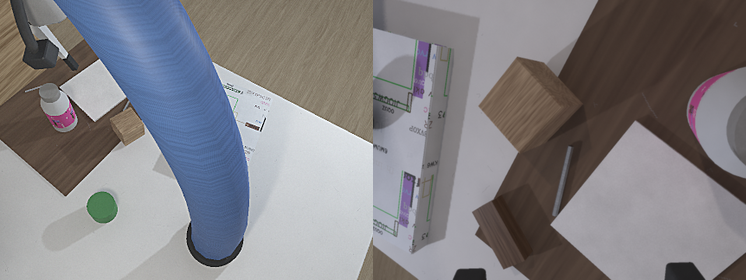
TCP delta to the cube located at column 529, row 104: 0.02 m left / 0.05 m up / 0.09 m forward
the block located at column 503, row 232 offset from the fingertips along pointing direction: 0.12 m
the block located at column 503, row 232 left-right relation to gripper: left
